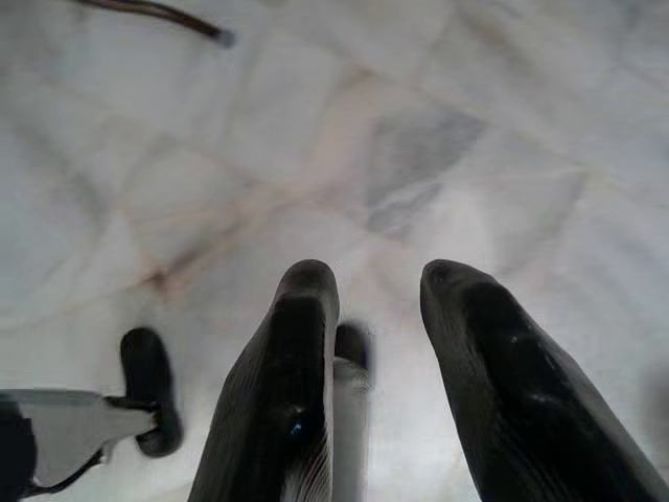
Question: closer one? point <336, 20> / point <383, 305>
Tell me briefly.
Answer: It's point <383, 305>.

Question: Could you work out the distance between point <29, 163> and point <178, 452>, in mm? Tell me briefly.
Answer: Roughly 607 mm in a straight line.

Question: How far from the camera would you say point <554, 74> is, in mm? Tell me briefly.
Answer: It's 792 mm away.

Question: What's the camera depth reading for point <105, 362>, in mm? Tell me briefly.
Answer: It's roughly 653 mm from the lens.

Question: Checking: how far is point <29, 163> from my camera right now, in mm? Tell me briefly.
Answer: The depth is 799 mm.

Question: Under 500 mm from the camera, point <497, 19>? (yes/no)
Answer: no

